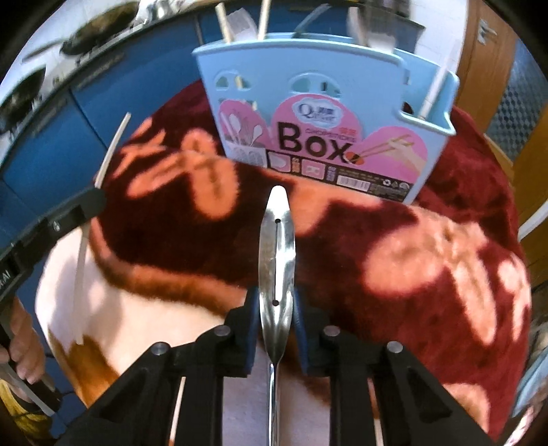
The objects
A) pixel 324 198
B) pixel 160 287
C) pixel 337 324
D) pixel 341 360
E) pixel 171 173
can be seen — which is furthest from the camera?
pixel 171 173

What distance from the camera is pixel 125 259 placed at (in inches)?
5.79

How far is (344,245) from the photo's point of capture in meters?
0.134

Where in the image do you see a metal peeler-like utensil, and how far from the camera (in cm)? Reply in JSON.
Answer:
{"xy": [276, 254], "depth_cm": 12.9}

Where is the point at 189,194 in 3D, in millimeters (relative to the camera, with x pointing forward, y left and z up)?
(167, 73, 37)

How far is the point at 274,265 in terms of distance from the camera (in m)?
0.127

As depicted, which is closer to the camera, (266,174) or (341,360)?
(341,360)

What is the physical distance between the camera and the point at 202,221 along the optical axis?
0.152m

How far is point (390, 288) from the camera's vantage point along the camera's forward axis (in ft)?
0.383

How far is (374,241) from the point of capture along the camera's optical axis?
0.133m

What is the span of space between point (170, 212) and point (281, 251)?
101 millimetres

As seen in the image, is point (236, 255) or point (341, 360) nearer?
point (341, 360)

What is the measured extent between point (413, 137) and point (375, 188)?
0.183 ft

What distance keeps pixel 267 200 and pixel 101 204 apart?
0.118 metres

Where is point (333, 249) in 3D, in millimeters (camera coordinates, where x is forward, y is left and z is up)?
(133, -38, -7)

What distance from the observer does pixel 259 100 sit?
0.398ft

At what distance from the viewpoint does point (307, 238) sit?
0.454 ft

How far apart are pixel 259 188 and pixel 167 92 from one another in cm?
54.4
